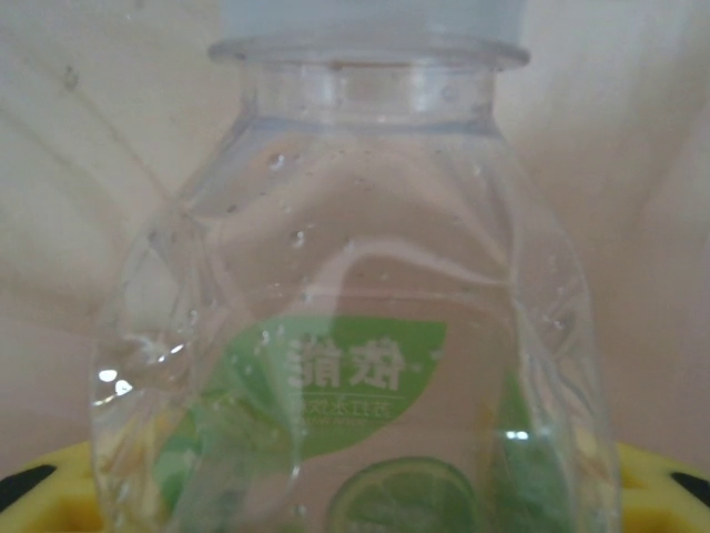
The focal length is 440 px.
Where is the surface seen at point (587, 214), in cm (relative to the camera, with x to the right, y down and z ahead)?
(20.6, -4.5, 38.1)

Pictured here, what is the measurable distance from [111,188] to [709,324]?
50.4cm

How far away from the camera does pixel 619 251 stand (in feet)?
1.21

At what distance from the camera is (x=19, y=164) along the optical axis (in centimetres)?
36.4

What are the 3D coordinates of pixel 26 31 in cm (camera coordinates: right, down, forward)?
(-21.4, -15.4, 28.4)

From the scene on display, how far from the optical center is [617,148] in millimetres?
371

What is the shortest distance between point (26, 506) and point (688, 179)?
1.565 feet

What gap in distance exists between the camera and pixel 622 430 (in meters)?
0.31

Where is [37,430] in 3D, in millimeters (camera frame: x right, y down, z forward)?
(-224, 116, 306)

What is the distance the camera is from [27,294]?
13.90 inches

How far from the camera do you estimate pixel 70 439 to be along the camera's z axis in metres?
0.30

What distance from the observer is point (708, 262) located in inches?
14.33

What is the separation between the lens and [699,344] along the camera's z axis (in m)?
0.34

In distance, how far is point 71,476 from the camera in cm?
6.3
